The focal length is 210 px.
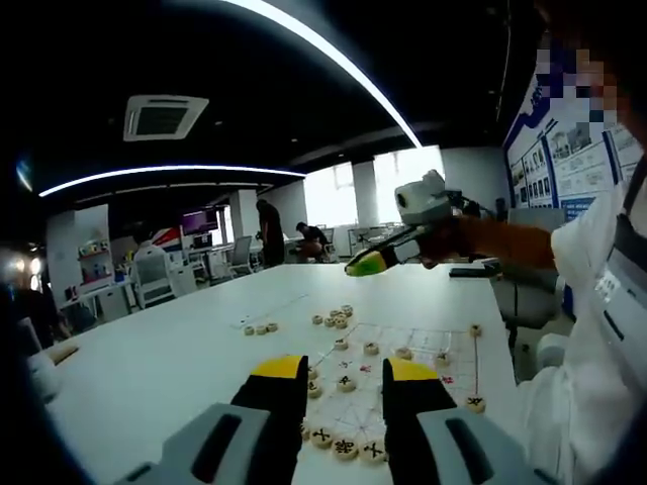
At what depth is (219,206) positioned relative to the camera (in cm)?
606.1

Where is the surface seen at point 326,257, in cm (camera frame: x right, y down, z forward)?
(-25.5, -8.5, 394.2)

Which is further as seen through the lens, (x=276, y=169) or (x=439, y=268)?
(x=276, y=169)

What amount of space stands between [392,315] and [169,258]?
2.672 m

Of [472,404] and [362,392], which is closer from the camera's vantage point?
[472,404]

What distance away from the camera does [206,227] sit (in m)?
2.749

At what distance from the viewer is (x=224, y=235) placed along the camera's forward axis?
20.193 ft

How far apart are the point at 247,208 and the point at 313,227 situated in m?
3.240

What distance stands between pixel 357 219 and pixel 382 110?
9.038 ft

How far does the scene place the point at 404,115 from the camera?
2.912 metres

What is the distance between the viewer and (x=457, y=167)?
12.436 ft

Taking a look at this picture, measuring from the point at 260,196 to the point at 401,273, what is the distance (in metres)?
6.826

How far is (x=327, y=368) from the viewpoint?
309mm

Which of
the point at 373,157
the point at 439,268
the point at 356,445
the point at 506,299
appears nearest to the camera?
the point at 356,445

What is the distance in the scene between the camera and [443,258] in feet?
1.013

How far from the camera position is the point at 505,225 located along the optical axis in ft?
0.895

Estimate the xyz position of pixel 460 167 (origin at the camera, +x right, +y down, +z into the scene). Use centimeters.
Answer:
(260.4, -204.4, 375.8)
